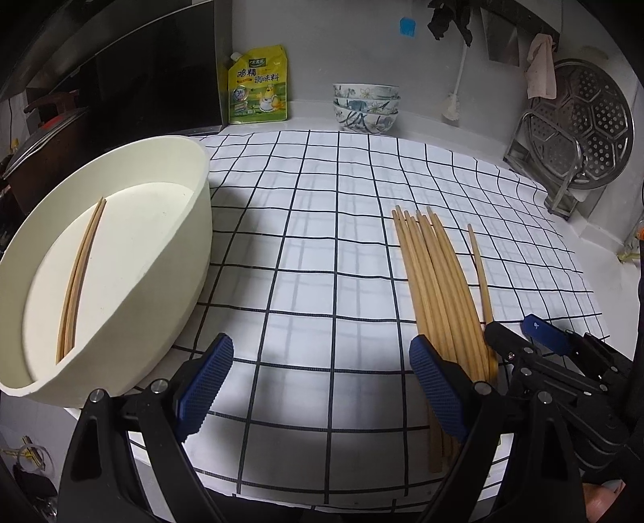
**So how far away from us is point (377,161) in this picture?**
0.324 m

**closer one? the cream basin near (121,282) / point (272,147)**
the cream basin near (121,282)

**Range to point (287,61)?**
0.364 m

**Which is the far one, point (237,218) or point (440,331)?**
point (237,218)

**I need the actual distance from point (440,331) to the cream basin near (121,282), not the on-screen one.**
0.250 m

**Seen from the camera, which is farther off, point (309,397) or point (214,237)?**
point (214,237)

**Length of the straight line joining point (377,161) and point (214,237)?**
0.246 m

